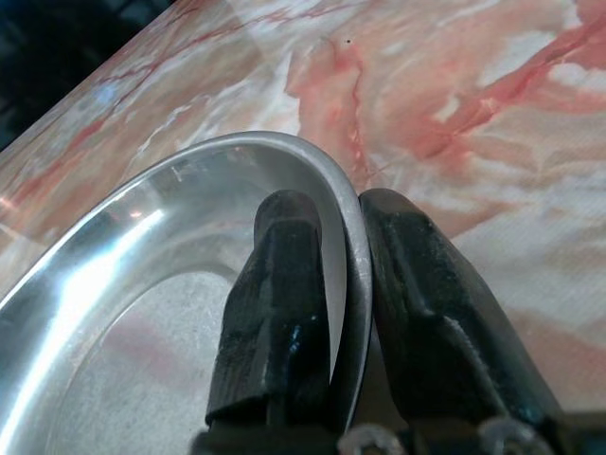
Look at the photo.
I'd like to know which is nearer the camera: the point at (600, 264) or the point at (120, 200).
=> The point at (600, 264).
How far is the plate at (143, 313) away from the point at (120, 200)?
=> 6.0 cm.
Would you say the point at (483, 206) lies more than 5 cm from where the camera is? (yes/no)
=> Yes.
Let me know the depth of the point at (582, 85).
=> 13.1 cm.
